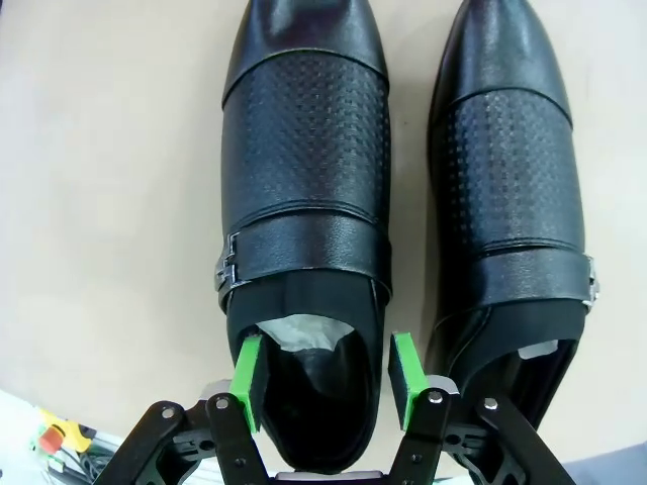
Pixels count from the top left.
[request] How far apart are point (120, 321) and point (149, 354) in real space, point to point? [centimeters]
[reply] 3.4 centimeters
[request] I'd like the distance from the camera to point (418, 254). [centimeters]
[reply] 22.1 centimeters
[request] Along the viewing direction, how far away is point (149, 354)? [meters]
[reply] 0.260 meters
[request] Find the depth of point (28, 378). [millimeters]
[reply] 290 millimeters
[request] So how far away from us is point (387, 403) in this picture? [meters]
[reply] 0.263 meters
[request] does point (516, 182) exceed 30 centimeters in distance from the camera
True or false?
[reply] false
